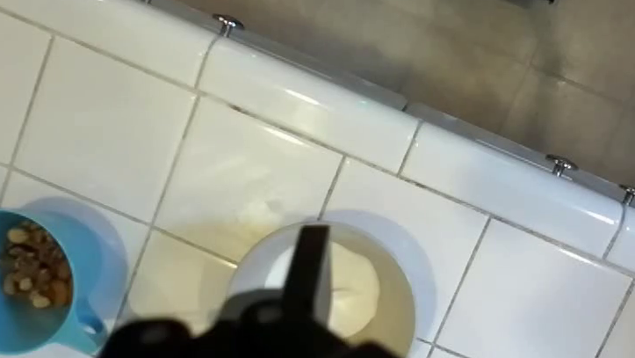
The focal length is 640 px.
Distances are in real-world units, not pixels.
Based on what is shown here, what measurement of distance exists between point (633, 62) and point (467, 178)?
1.025 metres

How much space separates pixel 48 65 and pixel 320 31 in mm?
947

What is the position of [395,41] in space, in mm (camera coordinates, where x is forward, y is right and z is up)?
(1355, 167, 291)

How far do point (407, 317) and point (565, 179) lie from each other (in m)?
0.152

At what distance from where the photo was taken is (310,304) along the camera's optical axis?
125 millimetres

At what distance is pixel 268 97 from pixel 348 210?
0.099 m

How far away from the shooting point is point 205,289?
49.5 cm

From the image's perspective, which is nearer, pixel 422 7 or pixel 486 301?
pixel 486 301

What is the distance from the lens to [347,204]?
467mm

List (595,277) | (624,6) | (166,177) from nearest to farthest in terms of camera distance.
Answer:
1. (595,277)
2. (166,177)
3. (624,6)

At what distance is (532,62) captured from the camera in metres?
1.314

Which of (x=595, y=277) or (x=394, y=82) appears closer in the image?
(x=595, y=277)

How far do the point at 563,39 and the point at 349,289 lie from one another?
103.9 centimetres

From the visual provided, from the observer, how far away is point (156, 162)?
0.483 meters

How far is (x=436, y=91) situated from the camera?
53.43 inches

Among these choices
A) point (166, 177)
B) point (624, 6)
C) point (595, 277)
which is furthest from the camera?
point (624, 6)

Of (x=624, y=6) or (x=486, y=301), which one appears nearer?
(x=486, y=301)

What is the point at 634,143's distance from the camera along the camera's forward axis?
130.1 cm

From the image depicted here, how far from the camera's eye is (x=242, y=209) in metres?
0.480

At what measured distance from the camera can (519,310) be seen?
1.495 ft

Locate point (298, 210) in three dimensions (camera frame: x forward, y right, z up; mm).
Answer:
(474, -13, -23)

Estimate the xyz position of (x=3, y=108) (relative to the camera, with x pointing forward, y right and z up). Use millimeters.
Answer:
(493, -225, 51)

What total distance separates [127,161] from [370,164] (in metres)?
0.177
